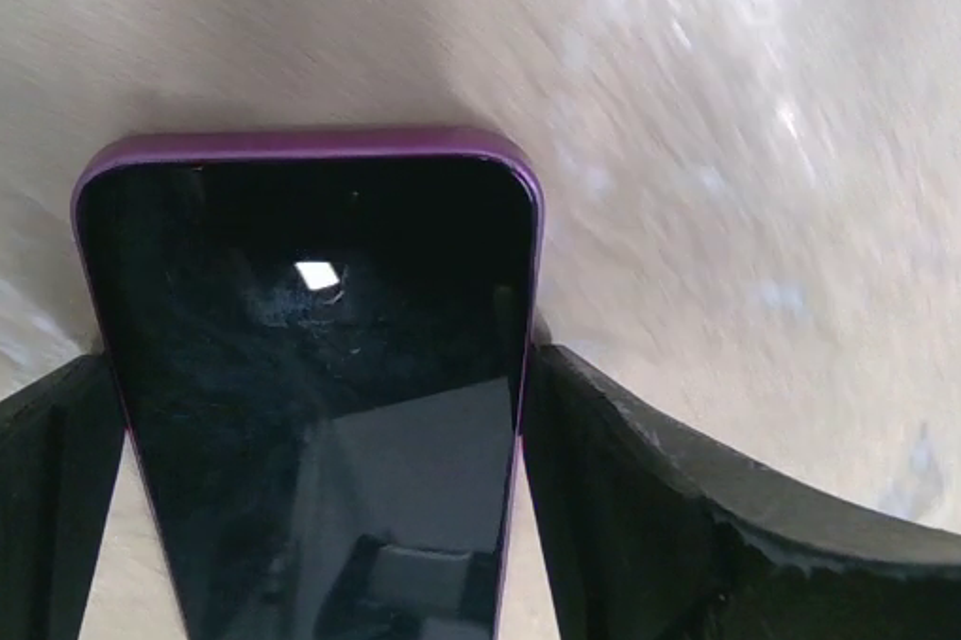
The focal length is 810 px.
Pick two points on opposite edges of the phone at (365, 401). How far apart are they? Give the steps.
Physical span ≈ 6.9 cm
Opposite edges: (125, 401), (518, 401)
Apparent span = 518 - 125 = 393 px
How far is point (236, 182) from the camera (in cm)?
12.0
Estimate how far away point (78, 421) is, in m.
0.12
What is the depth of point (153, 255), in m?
0.13
